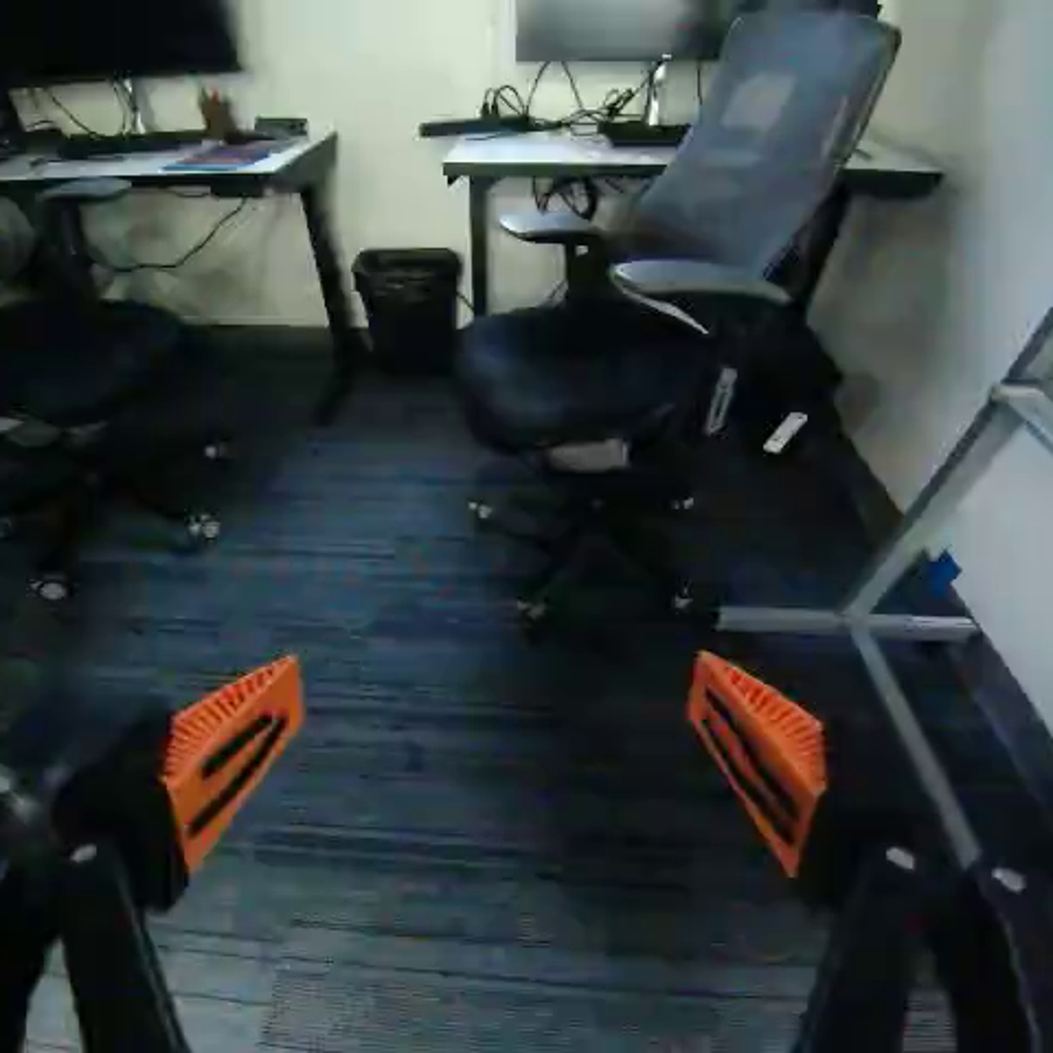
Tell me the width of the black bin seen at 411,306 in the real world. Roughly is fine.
0.3 metres
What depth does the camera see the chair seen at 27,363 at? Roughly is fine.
1.1 metres
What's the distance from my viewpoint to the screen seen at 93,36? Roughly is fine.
1.4 metres
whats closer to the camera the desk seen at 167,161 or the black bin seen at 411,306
The desk
